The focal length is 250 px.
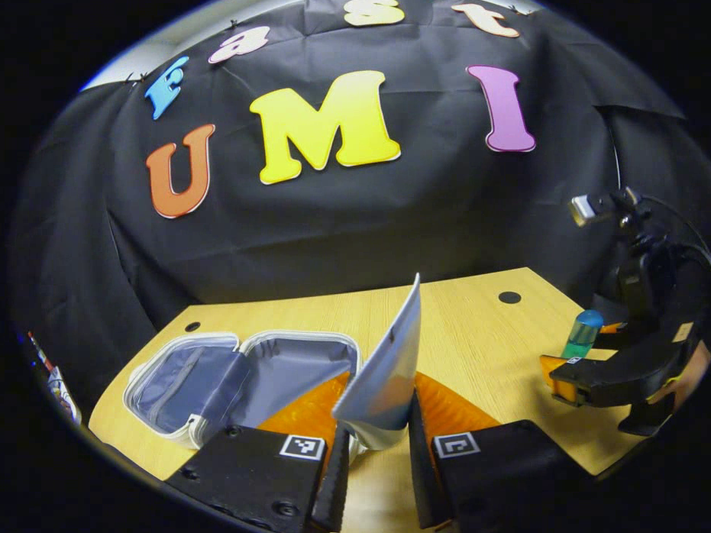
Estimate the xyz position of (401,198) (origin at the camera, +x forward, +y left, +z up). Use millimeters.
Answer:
(514, -100, 172)

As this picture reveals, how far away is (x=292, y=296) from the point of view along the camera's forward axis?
641 millimetres

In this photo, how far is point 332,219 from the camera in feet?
1.796

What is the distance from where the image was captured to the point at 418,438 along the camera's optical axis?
6.7 cm

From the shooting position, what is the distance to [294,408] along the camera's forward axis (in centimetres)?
9.4

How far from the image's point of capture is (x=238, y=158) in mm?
508

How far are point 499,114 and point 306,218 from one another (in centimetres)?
55.7

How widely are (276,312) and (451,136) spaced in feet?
2.096

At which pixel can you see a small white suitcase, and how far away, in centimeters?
(238, 376), 30.9 centimeters

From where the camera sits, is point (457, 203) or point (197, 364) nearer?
point (197, 364)

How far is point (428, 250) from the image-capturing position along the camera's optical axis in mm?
558

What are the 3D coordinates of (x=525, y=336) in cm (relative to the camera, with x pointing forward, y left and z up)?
(32.9, -29.1, -14.0)

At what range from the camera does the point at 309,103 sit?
44.1cm

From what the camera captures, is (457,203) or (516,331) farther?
(457,203)

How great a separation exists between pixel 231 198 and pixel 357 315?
0.457m

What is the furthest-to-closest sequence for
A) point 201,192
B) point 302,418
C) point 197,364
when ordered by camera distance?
1. point 201,192
2. point 197,364
3. point 302,418

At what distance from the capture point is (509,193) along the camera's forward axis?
1.544 feet

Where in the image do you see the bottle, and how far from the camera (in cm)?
(582, 334), 17.1 cm

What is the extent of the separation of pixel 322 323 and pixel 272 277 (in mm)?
217

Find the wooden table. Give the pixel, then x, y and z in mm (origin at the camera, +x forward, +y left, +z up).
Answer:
(475, 334), at (373, -208, -138)
